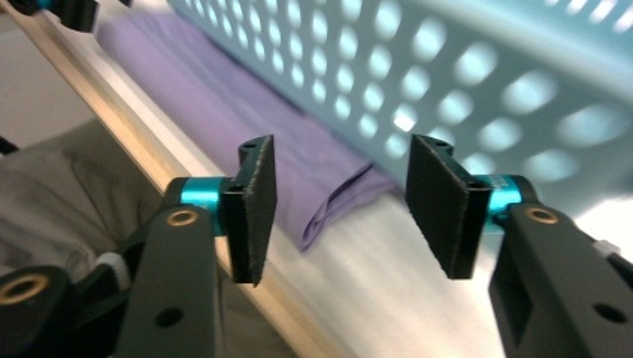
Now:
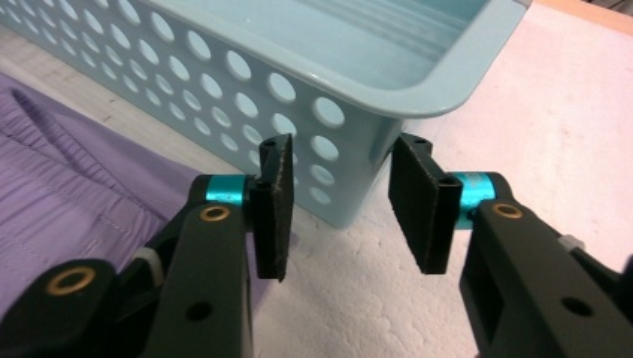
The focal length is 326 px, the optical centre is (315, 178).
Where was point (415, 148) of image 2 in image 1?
on the gripper
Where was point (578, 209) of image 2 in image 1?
out of view
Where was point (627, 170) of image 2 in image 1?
out of view
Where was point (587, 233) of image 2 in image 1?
out of view
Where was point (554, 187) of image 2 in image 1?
out of view
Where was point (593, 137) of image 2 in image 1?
out of view
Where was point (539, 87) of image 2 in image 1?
out of view
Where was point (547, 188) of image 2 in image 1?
out of view
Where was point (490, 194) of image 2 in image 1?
on the gripper
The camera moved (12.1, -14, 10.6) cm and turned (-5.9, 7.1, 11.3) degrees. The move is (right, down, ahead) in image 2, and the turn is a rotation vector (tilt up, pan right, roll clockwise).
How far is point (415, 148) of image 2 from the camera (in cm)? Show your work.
In image 1: it moves with the camera, so can't triangulate
Depth by eye: about 9.2 cm
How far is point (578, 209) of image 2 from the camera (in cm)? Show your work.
In image 1: out of view, so can't triangulate
Depth by eye: about 15.5 cm
